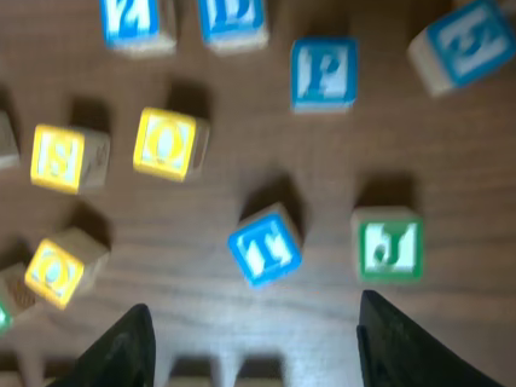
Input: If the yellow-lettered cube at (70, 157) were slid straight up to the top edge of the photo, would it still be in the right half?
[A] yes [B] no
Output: B
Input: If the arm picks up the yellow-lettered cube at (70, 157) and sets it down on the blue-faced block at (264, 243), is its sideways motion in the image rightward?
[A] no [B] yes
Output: B
